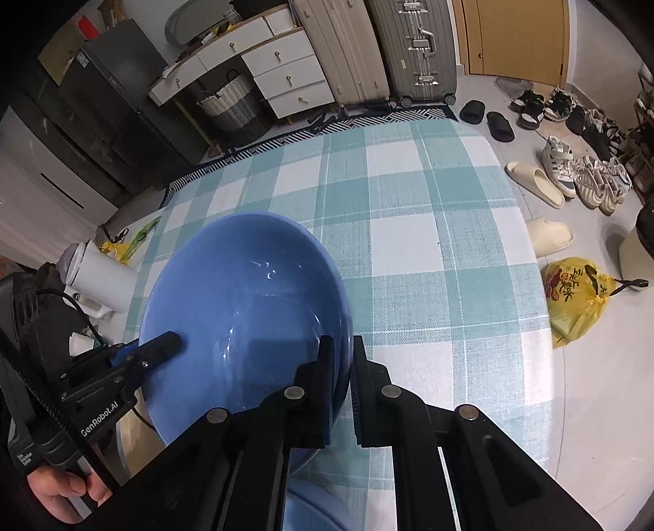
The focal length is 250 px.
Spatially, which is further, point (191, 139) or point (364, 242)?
point (191, 139)

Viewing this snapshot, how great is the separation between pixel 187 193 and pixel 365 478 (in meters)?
0.62

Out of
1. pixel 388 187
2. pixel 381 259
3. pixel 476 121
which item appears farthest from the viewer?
pixel 476 121

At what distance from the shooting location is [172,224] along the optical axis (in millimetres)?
449

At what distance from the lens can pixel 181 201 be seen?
0.48 meters

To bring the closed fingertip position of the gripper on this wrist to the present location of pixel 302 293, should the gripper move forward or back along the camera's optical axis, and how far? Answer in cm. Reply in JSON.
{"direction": "forward", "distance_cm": 4.7}

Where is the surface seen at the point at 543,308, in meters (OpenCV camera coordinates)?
(0.211, 0.026, 0.193)

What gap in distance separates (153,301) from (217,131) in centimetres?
176.6

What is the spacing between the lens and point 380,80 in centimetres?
93.8

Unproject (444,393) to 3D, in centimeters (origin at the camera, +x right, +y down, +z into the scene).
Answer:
(9.6, 10.1, 20.0)

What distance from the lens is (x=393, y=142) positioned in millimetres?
340

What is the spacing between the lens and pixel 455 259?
244 mm

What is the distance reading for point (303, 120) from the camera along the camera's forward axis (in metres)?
1.25

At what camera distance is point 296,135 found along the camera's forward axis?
1201 millimetres

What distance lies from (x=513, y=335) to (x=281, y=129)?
156.3 centimetres

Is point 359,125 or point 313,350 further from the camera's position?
point 359,125

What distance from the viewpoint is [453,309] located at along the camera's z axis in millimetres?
226

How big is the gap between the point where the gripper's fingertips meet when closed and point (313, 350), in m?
0.05

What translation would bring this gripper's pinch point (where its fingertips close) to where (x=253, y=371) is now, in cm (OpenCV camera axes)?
(-6.9, 3.4, 5.4)

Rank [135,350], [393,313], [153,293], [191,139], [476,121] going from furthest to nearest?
[191,139]
[476,121]
[393,313]
[153,293]
[135,350]

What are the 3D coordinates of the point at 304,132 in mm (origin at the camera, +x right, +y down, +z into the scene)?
(-188, -823, 1189)

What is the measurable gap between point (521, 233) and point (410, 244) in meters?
0.14

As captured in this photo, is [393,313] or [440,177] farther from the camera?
[440,177]

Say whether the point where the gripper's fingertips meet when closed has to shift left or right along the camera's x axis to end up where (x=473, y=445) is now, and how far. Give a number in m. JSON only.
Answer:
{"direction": "right", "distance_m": 0.036}

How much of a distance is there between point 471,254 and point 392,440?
0.23m

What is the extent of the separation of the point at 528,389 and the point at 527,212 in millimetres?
776

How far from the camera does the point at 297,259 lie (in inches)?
6.47
